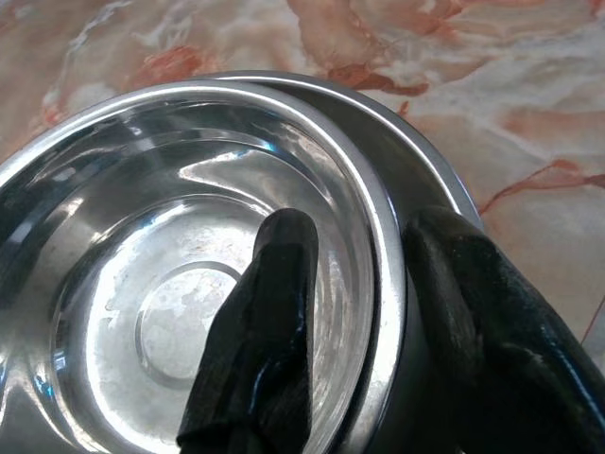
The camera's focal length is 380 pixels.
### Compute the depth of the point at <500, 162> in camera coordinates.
About 15.8 centimeters

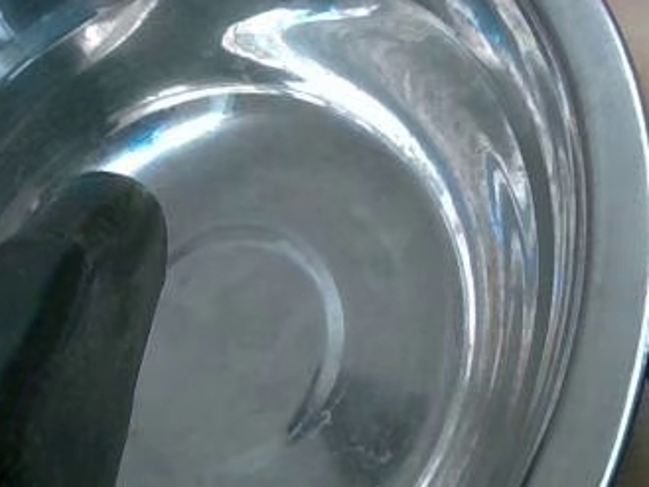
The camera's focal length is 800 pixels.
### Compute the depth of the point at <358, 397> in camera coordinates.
About 12.4 centimeters

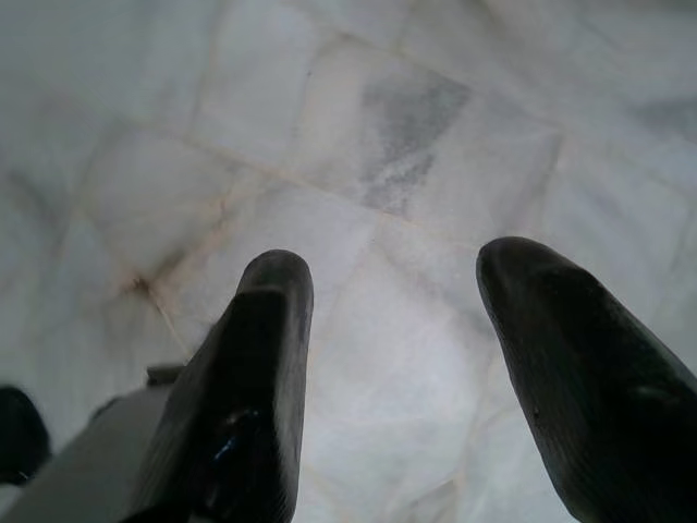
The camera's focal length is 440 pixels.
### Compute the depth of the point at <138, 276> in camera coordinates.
About 63.1 centimeters

